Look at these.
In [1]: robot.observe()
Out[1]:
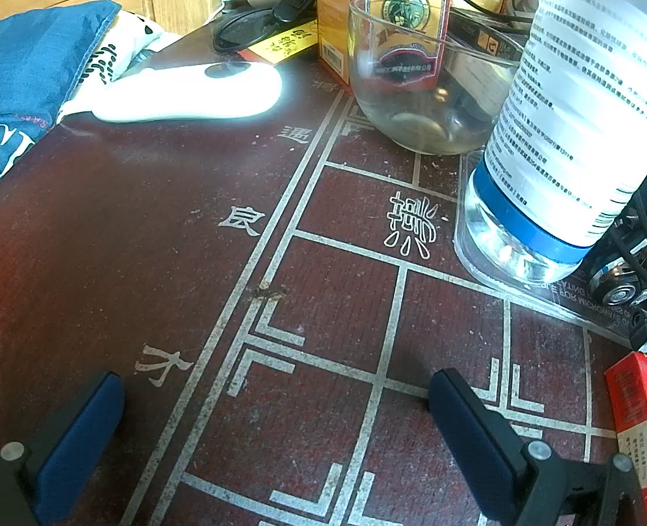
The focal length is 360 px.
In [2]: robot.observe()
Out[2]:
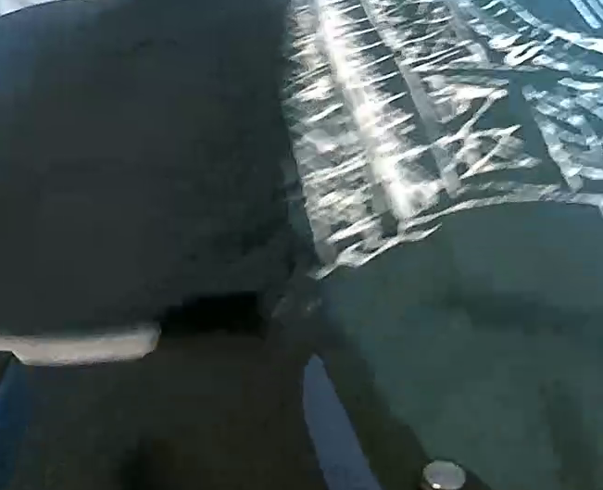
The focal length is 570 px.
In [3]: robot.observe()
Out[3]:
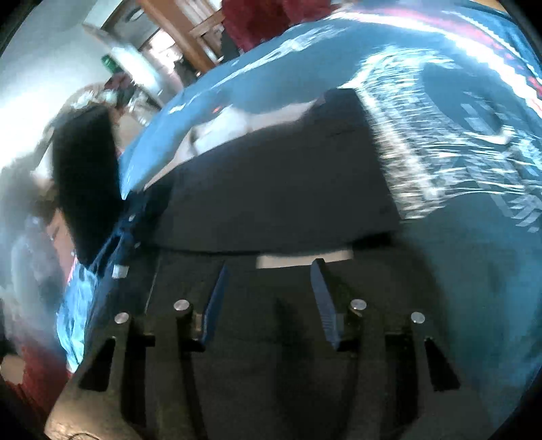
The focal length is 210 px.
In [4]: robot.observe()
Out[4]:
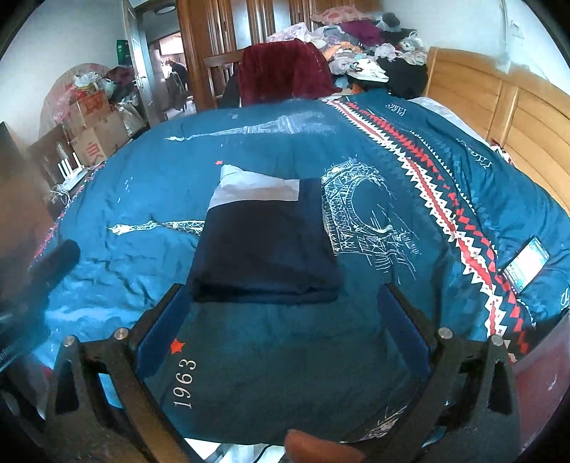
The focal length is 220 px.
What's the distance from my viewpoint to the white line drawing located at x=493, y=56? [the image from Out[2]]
6.7 inches
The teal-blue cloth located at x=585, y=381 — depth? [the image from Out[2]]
4.8 inches
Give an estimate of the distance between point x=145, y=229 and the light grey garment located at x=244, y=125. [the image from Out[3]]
9.0 inches
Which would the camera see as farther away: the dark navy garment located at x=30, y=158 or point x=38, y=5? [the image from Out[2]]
point x=38, y=5
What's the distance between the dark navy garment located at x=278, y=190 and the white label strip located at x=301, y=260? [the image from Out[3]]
2.9 inches
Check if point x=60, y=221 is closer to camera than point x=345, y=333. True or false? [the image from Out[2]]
false
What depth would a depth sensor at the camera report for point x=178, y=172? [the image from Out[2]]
7.2 inches
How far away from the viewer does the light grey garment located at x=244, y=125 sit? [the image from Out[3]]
12.3 inches
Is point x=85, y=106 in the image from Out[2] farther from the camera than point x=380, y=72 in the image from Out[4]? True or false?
false
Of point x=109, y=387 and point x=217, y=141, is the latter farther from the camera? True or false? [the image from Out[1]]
true
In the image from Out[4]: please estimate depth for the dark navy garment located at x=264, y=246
14.8 inches
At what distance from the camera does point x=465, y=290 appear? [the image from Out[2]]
5.5 inches
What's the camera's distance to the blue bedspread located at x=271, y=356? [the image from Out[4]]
10.9 inches
